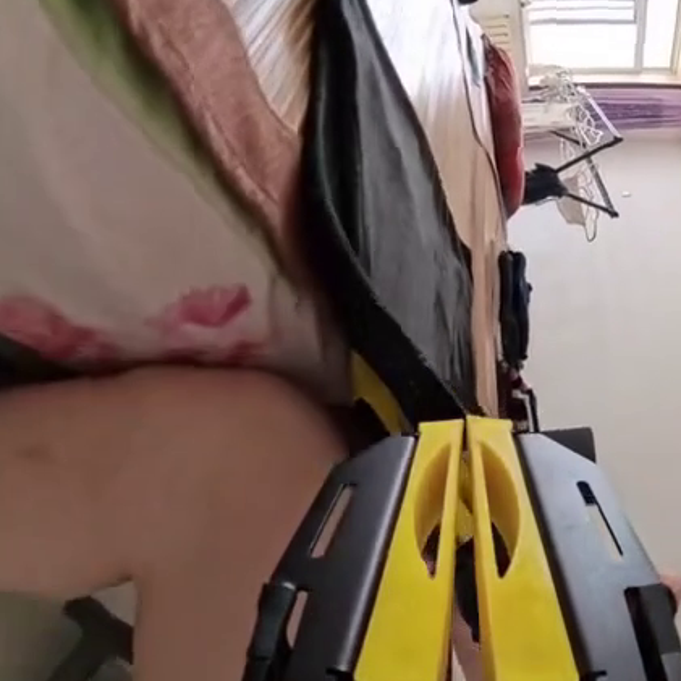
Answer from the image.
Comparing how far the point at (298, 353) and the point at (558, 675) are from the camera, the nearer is the point at (558, 675).
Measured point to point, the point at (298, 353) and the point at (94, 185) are 195 millimeters apart.
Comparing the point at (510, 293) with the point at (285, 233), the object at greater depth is the point at (510, 293).
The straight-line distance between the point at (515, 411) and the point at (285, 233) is 1359 millimeters.
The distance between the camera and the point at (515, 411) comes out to 1468 millimeters.
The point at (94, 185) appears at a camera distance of 228 millimeters.
